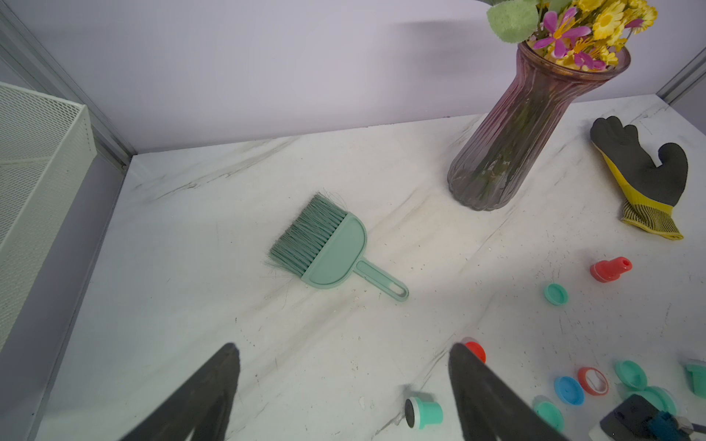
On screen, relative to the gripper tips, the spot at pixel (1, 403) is lower.
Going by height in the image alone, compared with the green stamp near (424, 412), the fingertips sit higher.
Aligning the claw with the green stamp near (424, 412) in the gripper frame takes 7.8 cm right and 19.3 cm down.
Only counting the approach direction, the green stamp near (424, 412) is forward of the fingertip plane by 7.9 cm.
